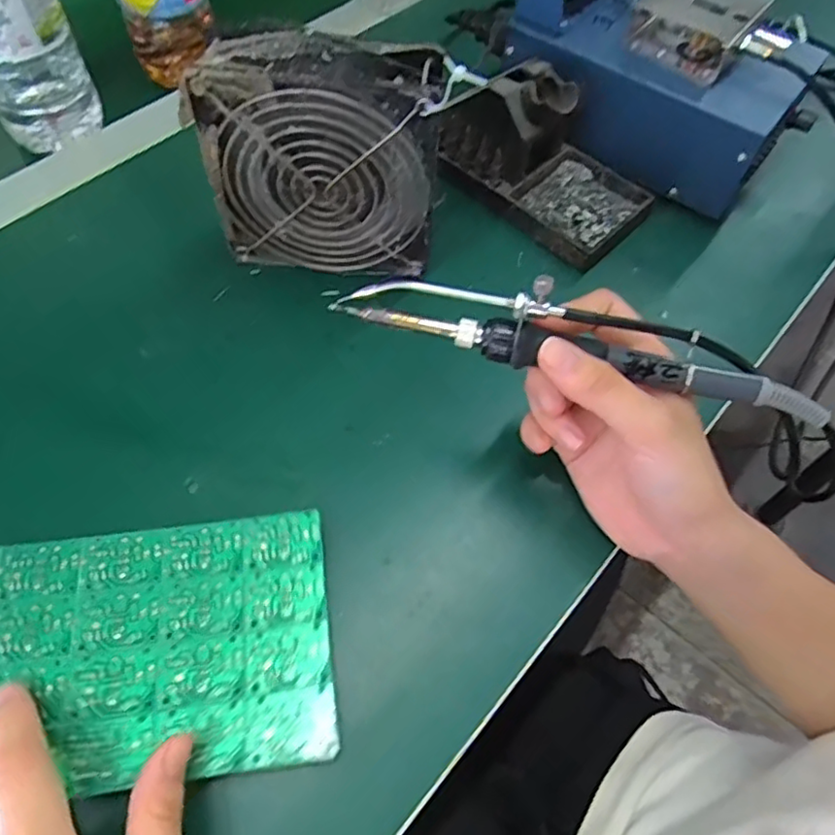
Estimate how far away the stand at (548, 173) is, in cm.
40.3
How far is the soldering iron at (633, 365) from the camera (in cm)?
27.0
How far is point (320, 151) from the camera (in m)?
0.32
